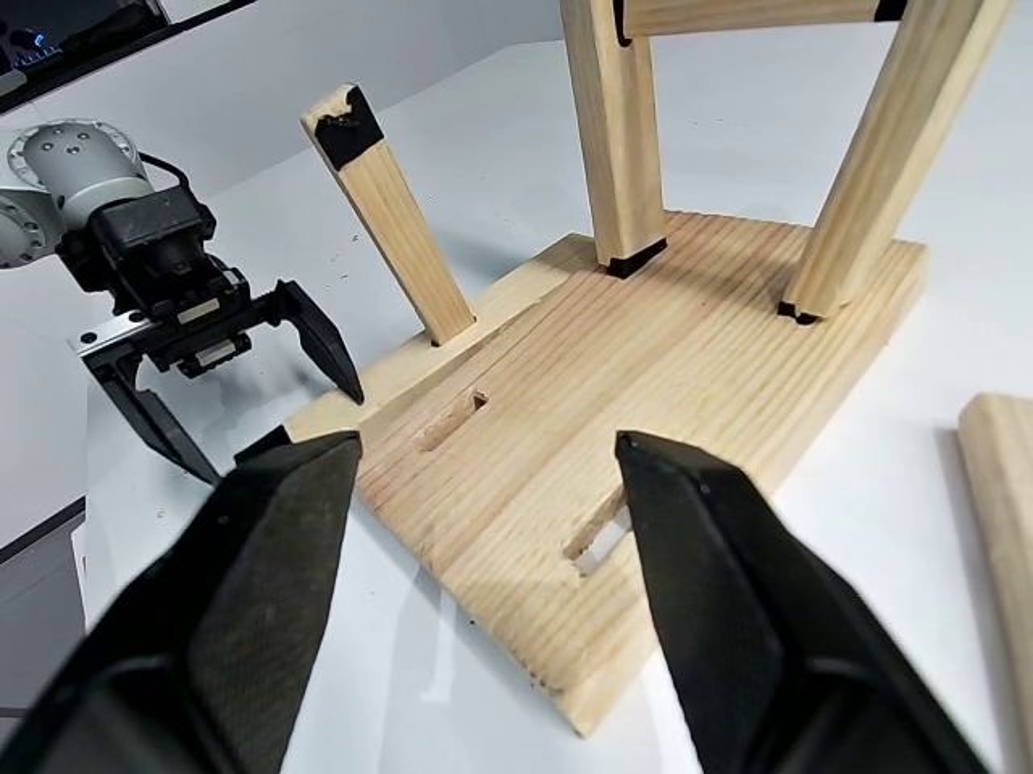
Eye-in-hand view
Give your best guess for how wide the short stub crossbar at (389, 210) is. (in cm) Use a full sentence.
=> To grasp the short stub crossbar at (389, 210), the gripper must open about 2.6 centimeters.
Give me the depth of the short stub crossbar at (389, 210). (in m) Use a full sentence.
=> Looking through the camera, the short stub crossbar at (389, 210) is about 0.218 meters away.
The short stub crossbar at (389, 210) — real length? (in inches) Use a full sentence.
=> In the real world, the longest dimension of the short stub crossbar at (389, 210) is about 4.7 inches.
